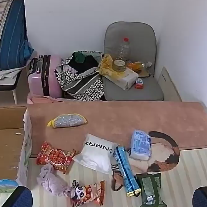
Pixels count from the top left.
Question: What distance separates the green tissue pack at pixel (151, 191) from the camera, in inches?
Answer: 21.2

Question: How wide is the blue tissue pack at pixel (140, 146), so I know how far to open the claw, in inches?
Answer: 2.8

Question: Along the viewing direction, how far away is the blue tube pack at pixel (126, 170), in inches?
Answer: 23.0

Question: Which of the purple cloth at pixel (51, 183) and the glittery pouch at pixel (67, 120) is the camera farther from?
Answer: glittery pouch

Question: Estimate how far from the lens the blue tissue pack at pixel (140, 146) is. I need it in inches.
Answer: 24.9

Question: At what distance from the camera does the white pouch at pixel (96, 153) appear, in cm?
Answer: 57.4

